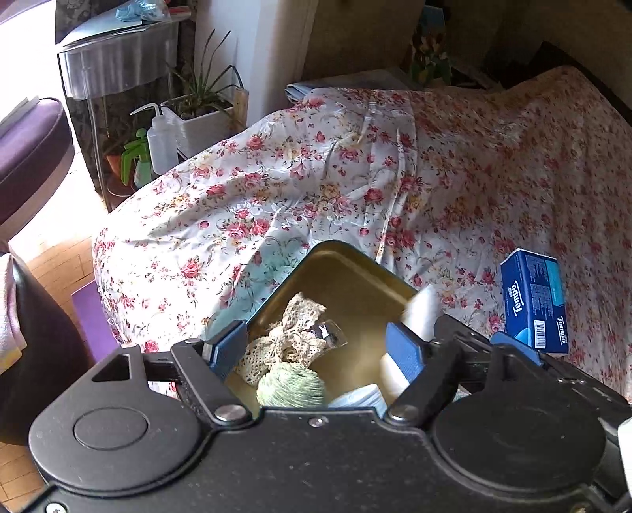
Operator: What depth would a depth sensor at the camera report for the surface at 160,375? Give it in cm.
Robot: 9
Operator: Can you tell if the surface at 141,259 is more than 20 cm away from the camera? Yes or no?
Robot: Yes
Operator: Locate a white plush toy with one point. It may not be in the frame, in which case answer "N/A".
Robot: N/A
